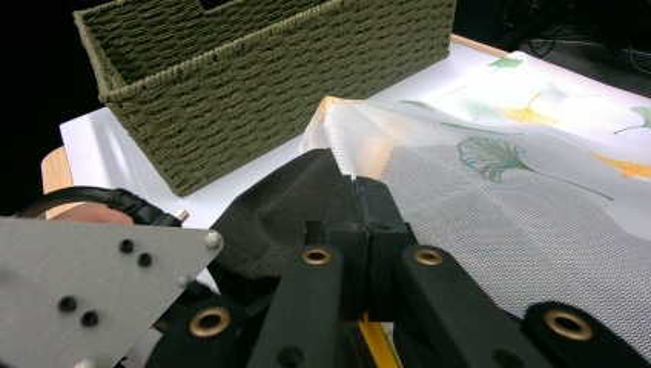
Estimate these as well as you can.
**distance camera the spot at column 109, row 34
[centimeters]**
42.0 cm

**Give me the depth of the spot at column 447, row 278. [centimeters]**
6.6 cm

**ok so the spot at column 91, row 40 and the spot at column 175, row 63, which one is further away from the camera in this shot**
the spot at column 175, row 63

